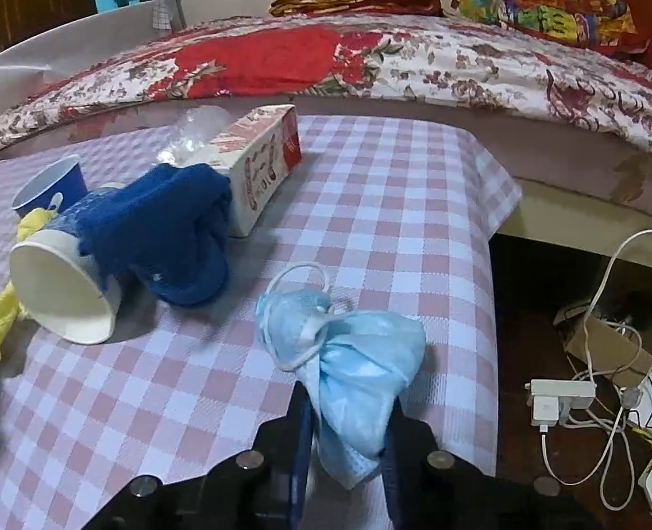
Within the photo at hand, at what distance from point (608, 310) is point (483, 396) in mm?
714

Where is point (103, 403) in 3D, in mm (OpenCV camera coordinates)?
(-110, 64, 138)

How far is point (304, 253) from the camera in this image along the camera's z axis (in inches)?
7.85

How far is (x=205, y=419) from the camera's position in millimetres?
131

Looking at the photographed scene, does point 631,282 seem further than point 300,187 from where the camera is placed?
Yes

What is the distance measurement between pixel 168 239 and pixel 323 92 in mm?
308

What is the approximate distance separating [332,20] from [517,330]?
73.3 cm

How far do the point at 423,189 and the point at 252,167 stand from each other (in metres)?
0.118

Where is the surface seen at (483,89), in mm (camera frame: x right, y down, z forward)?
(167, -196, 324)

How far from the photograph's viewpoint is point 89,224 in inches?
4.43

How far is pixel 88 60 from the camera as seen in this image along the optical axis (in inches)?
39.12

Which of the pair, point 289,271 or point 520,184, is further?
point 520,184

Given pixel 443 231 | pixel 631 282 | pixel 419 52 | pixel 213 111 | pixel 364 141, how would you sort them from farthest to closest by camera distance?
pixel 631 282, pixel 419 52, pixel 364 141, pixel 213 111, pixel 443 231

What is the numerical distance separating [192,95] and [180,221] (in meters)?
0.360

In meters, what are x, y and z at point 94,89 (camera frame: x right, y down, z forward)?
(-0.393, -0.309, 0.451)

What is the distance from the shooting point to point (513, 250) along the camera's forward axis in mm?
805

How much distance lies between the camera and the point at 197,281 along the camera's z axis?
0.514 ft

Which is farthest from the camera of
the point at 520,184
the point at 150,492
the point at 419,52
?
the point at 520,184

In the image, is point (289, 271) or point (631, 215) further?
point (631, 215)

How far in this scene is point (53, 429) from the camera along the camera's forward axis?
0.415 ft

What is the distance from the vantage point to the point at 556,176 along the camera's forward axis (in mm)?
366

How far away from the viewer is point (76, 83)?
19.52 inches

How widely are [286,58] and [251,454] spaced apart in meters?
0.426
